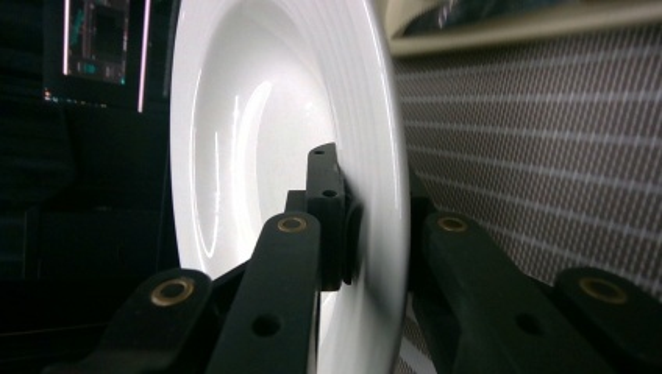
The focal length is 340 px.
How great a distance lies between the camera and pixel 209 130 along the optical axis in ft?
0.72

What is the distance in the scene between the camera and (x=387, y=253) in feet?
0.26

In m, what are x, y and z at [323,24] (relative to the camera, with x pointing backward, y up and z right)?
(-0.096, 0.047, -0.002)

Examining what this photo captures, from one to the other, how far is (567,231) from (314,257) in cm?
9.4

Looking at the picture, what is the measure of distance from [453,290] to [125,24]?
169.1 cm

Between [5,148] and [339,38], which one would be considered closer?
[339,38]

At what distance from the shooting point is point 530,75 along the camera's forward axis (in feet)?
0.42

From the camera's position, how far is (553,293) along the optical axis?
63mm

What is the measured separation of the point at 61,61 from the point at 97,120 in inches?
9.58

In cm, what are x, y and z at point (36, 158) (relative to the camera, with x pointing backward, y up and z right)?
(-156.5, 13.6, -137.2)

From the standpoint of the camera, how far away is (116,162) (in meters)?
1.41

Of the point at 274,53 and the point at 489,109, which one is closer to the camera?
the point at 489,109

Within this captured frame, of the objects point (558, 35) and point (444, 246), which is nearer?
point (444, 246)

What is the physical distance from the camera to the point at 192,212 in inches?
9.03

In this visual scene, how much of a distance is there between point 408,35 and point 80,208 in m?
1.60

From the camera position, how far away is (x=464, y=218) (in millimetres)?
78

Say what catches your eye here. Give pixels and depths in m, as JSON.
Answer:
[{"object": "plate", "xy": [274, 156], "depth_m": 0.194}]

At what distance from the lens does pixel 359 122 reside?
87 millimetres
